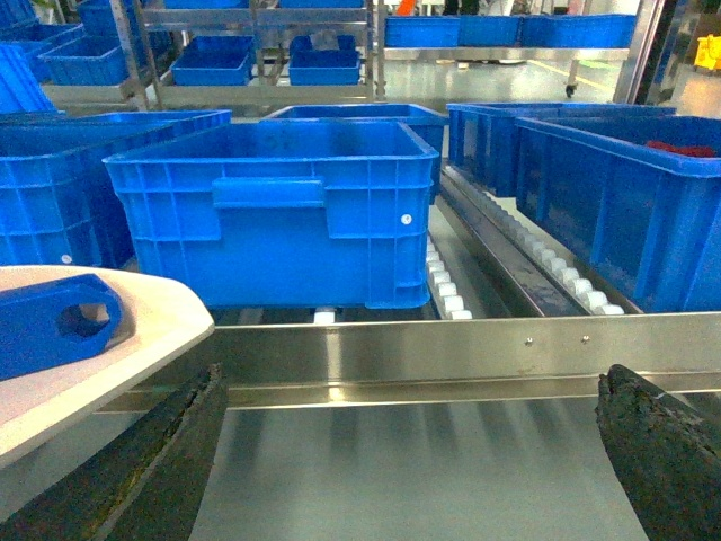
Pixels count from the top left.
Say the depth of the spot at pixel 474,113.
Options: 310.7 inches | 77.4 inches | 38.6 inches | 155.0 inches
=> 38.6 inches
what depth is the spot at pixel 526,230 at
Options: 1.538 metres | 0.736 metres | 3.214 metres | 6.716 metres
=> 0.736 metres
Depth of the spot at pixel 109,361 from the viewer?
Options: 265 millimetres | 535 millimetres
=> 265 millimetres
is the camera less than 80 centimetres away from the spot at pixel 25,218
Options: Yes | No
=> Yes
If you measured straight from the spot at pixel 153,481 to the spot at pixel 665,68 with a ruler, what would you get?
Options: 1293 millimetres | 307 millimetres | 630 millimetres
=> 1293 millimetres
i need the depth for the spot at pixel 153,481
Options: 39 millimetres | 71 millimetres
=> 71 millimetres
